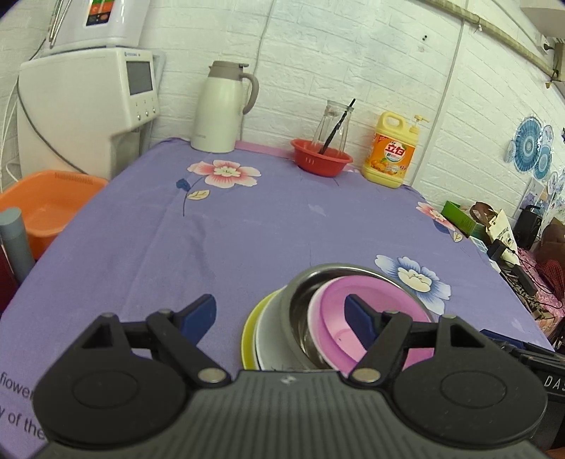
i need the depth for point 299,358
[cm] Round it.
17 centimetres.
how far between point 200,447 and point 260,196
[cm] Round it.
47 centimetres.
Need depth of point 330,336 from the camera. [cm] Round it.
17 centimetres.
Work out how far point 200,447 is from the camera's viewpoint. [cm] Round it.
4 centimetres.
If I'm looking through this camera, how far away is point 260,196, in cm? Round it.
49 centimetres.
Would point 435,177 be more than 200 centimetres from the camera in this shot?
No.
